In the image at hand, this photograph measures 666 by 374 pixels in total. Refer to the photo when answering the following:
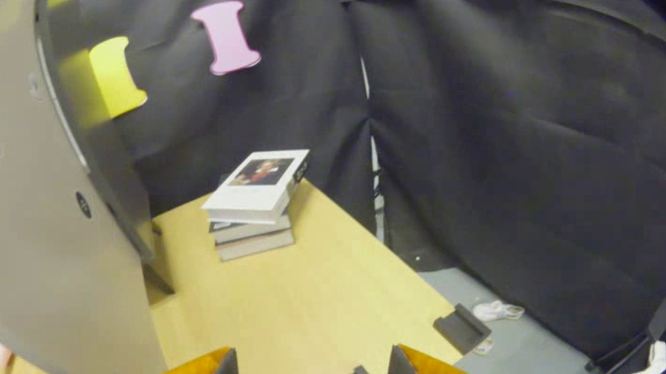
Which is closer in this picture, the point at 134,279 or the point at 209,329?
the point at 134,279

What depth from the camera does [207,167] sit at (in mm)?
854

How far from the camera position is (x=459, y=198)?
93.8cm

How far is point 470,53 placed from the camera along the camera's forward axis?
653 mm

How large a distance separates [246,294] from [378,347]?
25.5 cm

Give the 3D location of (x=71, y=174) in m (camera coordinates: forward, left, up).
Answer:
(0.254, 0.305, 0.036)

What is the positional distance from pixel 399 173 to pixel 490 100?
1.545ft

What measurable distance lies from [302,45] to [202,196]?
2.066 ft

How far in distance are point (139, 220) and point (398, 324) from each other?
46.3 centimetres

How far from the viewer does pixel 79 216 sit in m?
0.24

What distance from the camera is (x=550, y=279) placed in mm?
796

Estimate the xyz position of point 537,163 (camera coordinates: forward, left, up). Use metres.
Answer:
(0.685, -0.562, 0.103)

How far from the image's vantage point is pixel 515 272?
0.90 metres

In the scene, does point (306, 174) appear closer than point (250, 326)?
No

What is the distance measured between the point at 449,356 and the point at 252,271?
0.38 m

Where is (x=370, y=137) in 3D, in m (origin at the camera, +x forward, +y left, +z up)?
(1.079, -0.137, 0.208)

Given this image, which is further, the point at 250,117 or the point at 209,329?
the point at 250,117

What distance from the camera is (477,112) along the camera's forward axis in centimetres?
74.0

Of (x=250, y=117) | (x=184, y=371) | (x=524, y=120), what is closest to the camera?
(x=184, y=371)

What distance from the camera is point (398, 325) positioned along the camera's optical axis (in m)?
0.39

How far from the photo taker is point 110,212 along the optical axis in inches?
13.68

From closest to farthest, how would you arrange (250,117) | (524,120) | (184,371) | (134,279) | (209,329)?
1. (184,371)
2. (134,279)
3. (209,329)
4. (524,120)
5. (250,117)

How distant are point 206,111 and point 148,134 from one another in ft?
0.61
